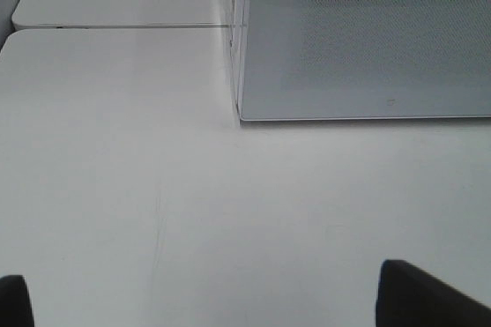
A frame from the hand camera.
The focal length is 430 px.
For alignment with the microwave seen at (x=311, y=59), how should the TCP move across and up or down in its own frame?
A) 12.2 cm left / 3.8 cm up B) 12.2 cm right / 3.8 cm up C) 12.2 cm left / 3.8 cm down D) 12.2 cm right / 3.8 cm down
B
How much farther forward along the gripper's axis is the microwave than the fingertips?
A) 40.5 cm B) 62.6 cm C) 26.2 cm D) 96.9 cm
A
